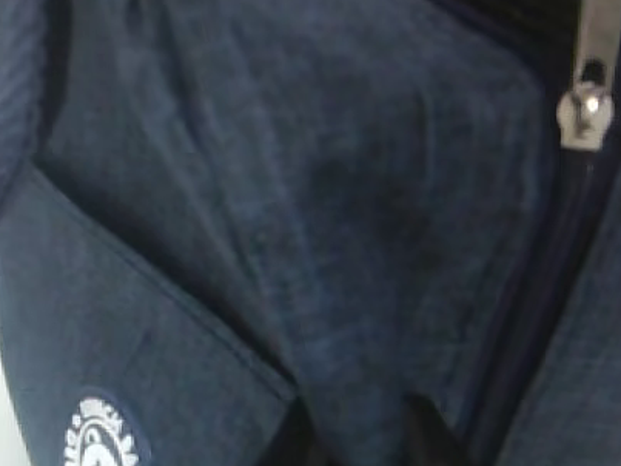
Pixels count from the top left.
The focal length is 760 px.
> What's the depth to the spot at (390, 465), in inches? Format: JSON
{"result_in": 4.1}
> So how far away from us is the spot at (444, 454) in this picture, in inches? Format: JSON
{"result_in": 3.7}
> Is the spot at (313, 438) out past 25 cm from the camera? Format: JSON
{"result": false}
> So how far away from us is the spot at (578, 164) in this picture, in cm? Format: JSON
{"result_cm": 11.4}
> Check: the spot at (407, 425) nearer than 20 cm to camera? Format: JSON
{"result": true}
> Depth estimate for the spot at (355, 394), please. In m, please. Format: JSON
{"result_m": 0.103}
